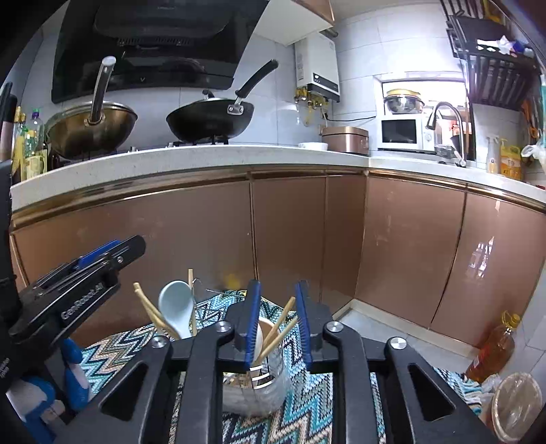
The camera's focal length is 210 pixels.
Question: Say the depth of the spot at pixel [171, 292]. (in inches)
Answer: 7.7

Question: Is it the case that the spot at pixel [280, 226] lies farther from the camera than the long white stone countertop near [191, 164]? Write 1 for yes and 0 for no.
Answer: 1

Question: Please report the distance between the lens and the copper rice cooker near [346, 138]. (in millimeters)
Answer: 1143

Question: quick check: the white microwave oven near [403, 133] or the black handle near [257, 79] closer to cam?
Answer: black handle

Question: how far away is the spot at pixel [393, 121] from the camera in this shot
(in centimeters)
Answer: 109.2

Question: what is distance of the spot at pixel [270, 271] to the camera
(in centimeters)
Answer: 58.6

